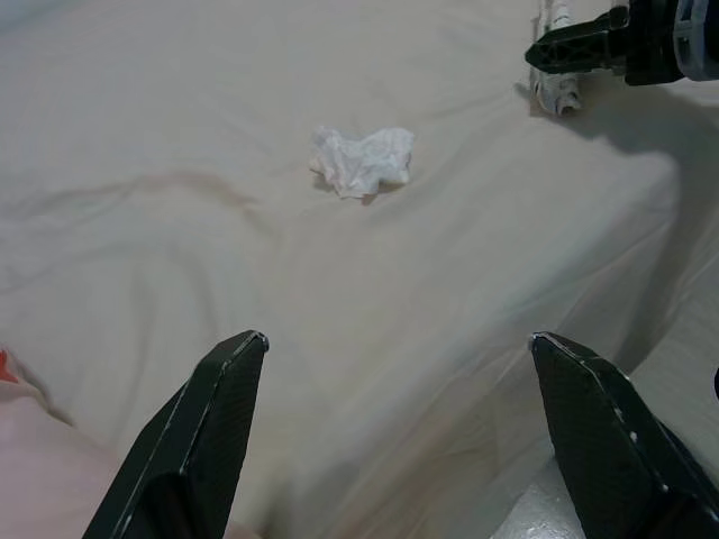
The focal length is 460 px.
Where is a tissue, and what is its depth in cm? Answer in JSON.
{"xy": [362, 161], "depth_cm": 32.6}
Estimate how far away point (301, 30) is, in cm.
49.5
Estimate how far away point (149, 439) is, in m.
0.072
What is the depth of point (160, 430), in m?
0.073
